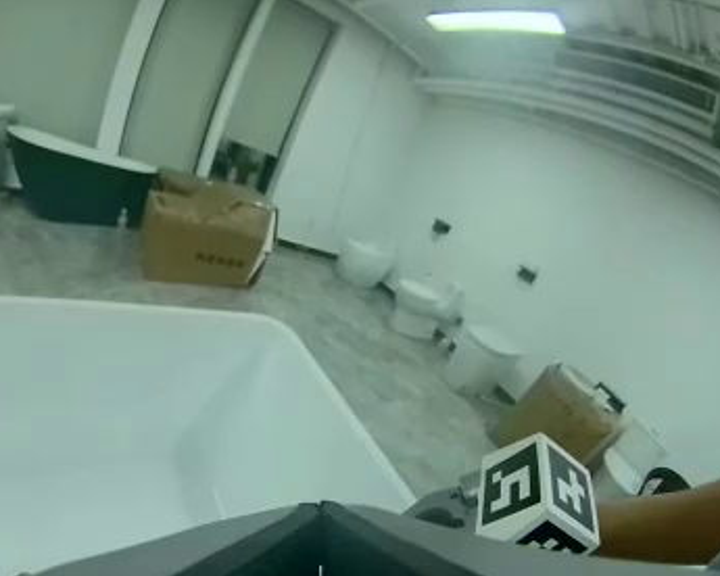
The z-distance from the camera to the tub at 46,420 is fifty-one centimetres.
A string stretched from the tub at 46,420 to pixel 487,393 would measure three hundred nine centimetres.
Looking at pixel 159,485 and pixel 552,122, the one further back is pixel 552,122.
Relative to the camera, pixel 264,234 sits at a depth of two hundred twenty-two centimetres.
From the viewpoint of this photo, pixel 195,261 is two hundred centimetres away.
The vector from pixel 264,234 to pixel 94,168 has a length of one hundred fifty-four centimetres.
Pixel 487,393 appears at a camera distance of two hundred seventy-nine centimetres.
